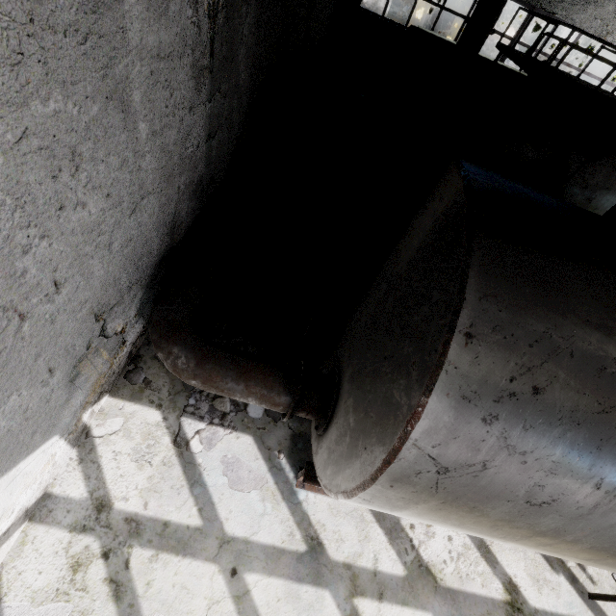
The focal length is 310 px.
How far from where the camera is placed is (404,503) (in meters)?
2.31

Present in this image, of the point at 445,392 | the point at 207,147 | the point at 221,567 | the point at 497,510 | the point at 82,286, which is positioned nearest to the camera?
the point at 445,392

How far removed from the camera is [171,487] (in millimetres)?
3691

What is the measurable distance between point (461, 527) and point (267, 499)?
7.65 ft

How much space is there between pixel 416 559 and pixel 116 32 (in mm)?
6197

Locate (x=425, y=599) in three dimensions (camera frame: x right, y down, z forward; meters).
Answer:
(1.43, 3.53, 3.73)

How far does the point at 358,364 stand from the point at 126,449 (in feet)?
10.0

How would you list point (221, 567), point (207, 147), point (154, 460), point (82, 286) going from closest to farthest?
point (82, 286) < point (221, 567) < point (154, 460) < point (207, 147)

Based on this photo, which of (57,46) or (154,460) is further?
(154,460)

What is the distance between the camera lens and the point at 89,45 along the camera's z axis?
6.80 feet

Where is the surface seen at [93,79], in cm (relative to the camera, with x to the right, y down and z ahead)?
(-153, -163, 220)

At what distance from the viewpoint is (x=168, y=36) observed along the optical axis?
114 inches

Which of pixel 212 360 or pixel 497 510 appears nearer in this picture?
pixel 497 510

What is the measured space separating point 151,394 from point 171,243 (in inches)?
85.8

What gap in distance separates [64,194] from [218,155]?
11.6 ft

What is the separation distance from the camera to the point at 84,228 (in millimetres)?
2604

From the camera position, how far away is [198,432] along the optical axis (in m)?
4.12

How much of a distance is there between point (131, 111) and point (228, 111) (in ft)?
9.44

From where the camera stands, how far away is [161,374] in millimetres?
4453

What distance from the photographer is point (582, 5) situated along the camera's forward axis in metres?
14.2

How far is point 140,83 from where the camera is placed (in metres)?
2.71

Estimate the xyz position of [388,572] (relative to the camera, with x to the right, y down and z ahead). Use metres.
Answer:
(0.99, 3.25, 3.79)
